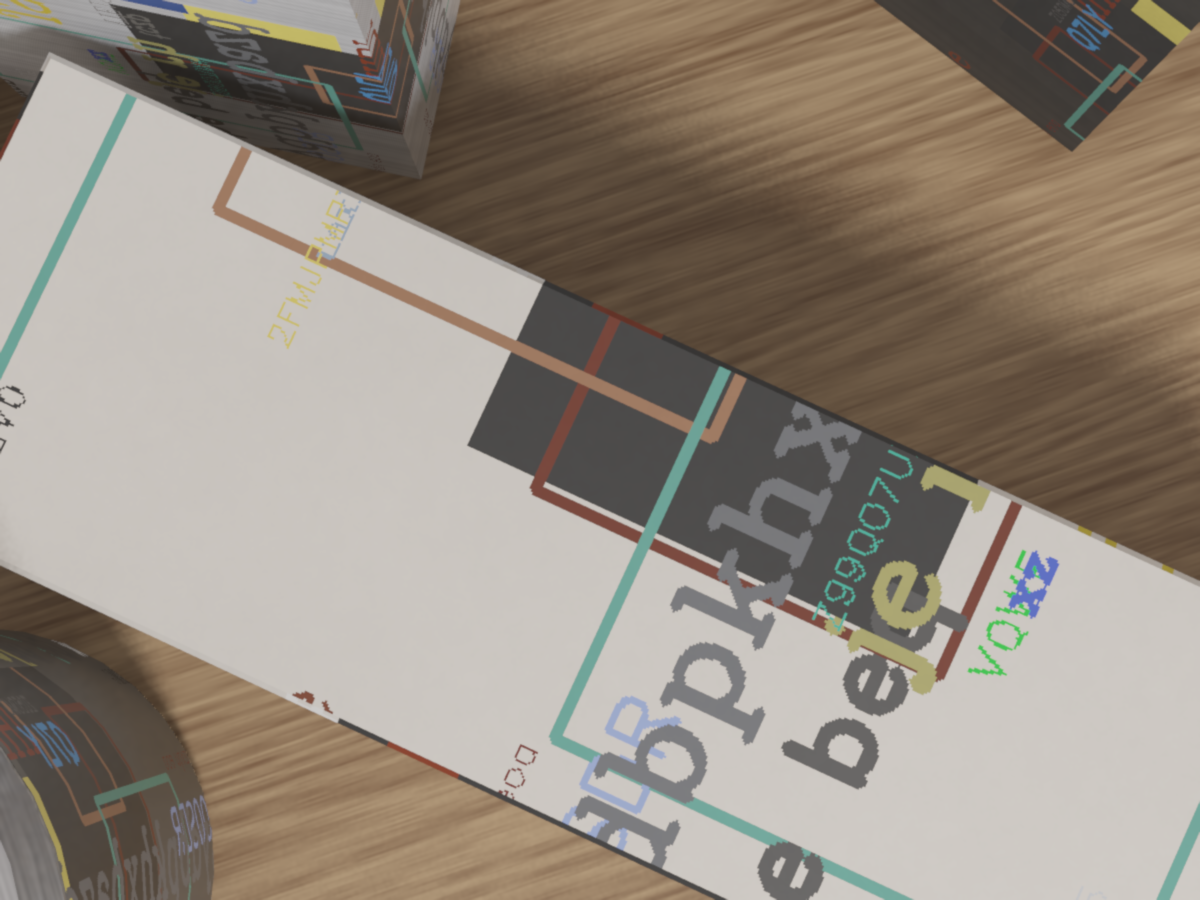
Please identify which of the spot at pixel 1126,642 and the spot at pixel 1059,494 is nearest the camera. the spot at pixel 1126,642
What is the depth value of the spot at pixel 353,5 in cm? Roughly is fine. 28cm
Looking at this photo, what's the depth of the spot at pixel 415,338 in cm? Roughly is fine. 31cm
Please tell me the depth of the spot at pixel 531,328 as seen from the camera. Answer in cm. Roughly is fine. 32cm
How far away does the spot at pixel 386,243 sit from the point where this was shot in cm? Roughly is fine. 32cm
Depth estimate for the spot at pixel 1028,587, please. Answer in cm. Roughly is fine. 31cm
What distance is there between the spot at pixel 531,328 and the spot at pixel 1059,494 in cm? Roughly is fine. 11cm
